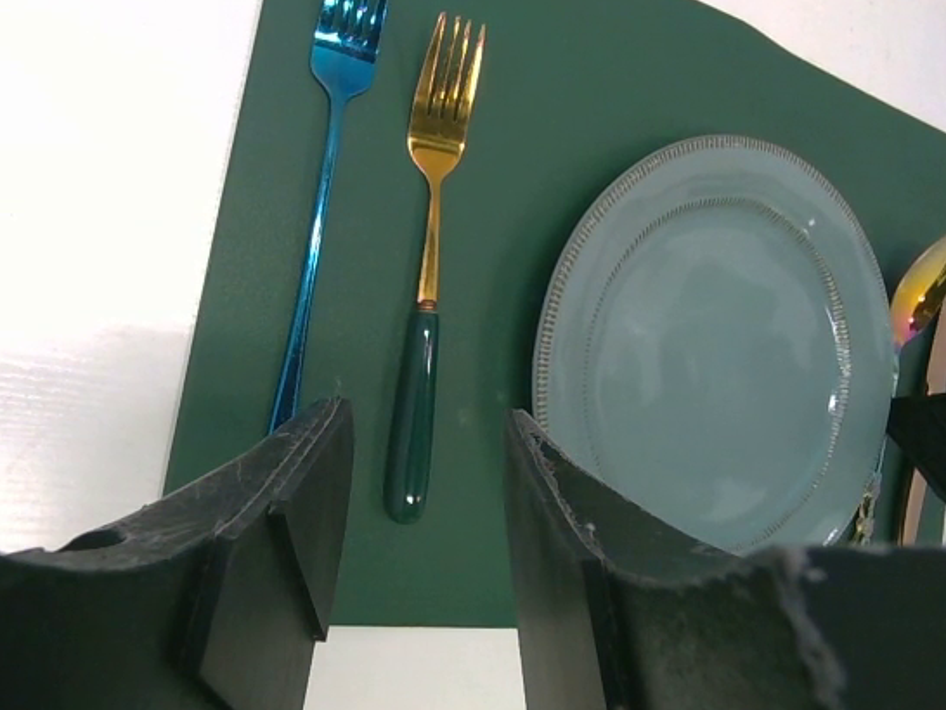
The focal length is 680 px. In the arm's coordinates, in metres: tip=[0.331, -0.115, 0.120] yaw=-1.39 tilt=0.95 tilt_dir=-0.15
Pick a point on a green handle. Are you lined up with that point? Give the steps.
Green handle: at (411, 433)
Going straight down, the gripper lands at: (312, 384)
Gap right in the picture ≈ 0.037 m
Gap up in the picture ≈ -0.019 m
Picture right, in the arm's axes = (cos(yaw), sin(yaw)) = (cos(-1.39), sin(-1.39)) = (0.180, -0.984)
Picture up, in the arm's axes = (-sin(yaw), cos(yaw)) = (0.984, 0.180)
Move = gap right · picture right + gap up · picture up = 0.037 · (0.180, -0.984) + (-0.019) · (0.984, 0.180) = (-0.012, -0.040) m
Goal = tip + move = (0.331, -0.115) + (-0.012, -0.040) = (0.319, -0.155) m
Distance to move = √((-0.012)² + (-0.040)²) = 0.042 m
Lined up (within 0.02 m)? 0.042 ≥ 0.02, so no
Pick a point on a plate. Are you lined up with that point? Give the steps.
Plate: at (714, 355)
Going straight down, the gripper lands at: (312, 384)
Gap right in the picture ≈ 0.191 m
Gap up in the picture ≈ 0.010 m
Picture right, in the arm's axes = (cos(yaw), sin(yaw)) = (cos(-1.39), sin(-1.39)) = (0.180, -0.984)
Picture up, in the arm's axes = (-sin(yaw), cos(yaw)) = (0.984, 0.180)
Move = gap right · picture right + gap up · picture up = 0.191 · (0.180, -0.984) + 0.010 · (0.984, 0.180) = (0.044, -0.186) m
Goal = tip + move = (0.331, -0.115) + (0.044, -0.186) = (0.375, -0.301) m
Distance to move = √(0.044² + (-0.186)²) = 0.191 m
Lined up (within 0.02 m)? 0.191 ≥ 0.02, so no
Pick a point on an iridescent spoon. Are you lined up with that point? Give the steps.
Iridescent spoon: at (927, 281)
Going straight down, the gripper lands at: (312, 384)
Gap right in the picture ≈ 0.335 m
Gap up in the picture ≈ 0.051 m
Picture right, in the arm's axes = (cos(yaw), sin(yaw)) = (cos(-1.39), sin(-1.39)) = (0.180, -0.984)
Picture up, in the arm's axes = (-sin(yaw), cos(yaw)) = (0.984, 0.180)
Move = gap right · picture right + gap up · picture up = 0.335 · (0.180, -0.984) + 0.051 · (0.984, 0.180) = (0.110, -0.320) m
Goal = tip + move = (0.331, -0.115) + (0.110, -0.320) = (0.441, -0.435) m
Distance to move = √(0.110² + (-0.320)²) = 0.338 m
Lined up (within 0.02 m)? 0.338 ≥ 0.02, so no
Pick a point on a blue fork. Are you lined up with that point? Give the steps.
Blue fork: at (354, 9)
Going straight down, the gripper lands at: (312, 384)
Gap right in the picture ≈ 0.012 m
Gap up in the picture ≈ 0.137 m
Picture right, in the arm's axes = (cos(yaw), sin(yaw)) = (cos(-1.39), sin(-1.39)) = (0.180, -0.984)
Picture up, in the arm's axes = (-sin(yaw), cos(yaw)) = (0.984, 0.180)
Move = gap right · picture right + gap up · picture up = 0.012 · (0.180, -0.984) + 0.137 · (0.984, 0.180) = (0.137, 0.013) m
Goal = tip + move = (0.331, -0.115) + (0.137, 0.013) = (0.468, -0.102) m
Distance to move = √(0.137² + 0.013²) = 0.138 m
Lined up (within 0.02 m)? 0.138 ≥ 0.02, so no
